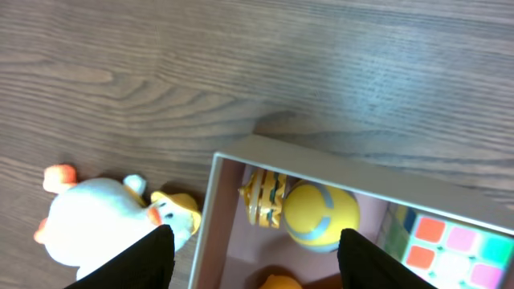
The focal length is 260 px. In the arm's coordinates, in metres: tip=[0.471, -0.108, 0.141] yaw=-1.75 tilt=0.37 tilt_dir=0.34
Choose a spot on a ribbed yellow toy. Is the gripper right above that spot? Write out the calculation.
Ribbed yellow toy: pixel (320, 209)
Spot straight below the gripper: (283, 172)
Offset right in the picture ≈ 0.027 m
Offset up in the picture ≈ -0.022 m
Picture right, in the arm's axes = (cos(yaw), sin(yaw)) = (cos(-1.75), sin(-1.75)) = (-0.178, -0.984)
Picture up, in the arm's axes = (-sin(yaw), cos(yaw)) = (0.984, -0.178)
Move = offset right * picture right + offset up * picture up = 0.027 * (-0.178, -0.984) + (-0.022) * (0.984, -0.178) = (-0.026, -0.023) m
Goal = tip + move = (0.471, -0.108) + (-0.026, -0.023) = (0.445, -0.131) m
Distance to move = sqrt((-0.026)^2 + (-0.023)^2) = 0.035 m
Lined up (within 0.02 m)? 0.035 >= 0.02, so no
